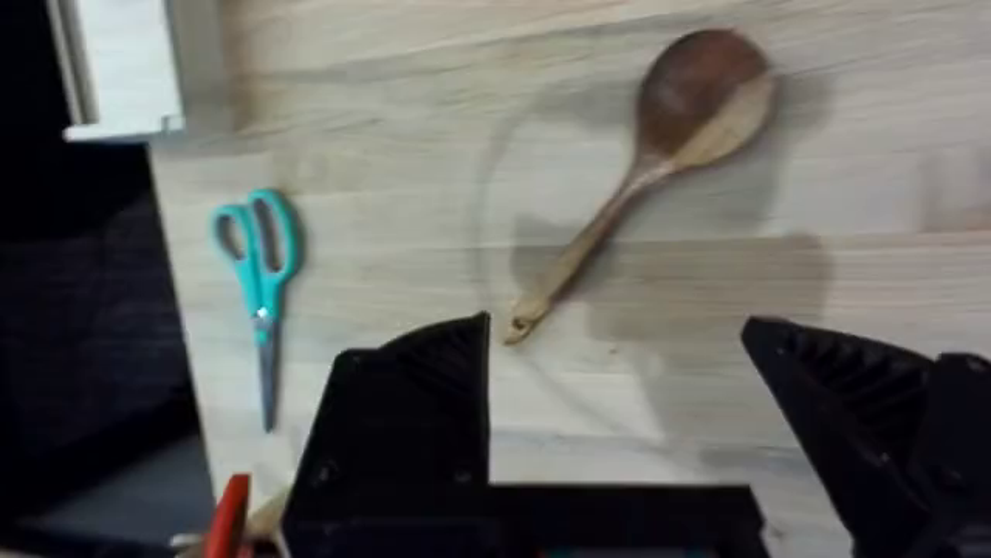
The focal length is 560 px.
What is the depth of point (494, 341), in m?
0.412
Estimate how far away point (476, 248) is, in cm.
40.5
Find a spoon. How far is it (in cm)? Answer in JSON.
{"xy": [706, 87], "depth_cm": 33.3}
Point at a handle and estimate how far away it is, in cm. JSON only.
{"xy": [644, 175], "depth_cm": 35.6}
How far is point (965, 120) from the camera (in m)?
0.307
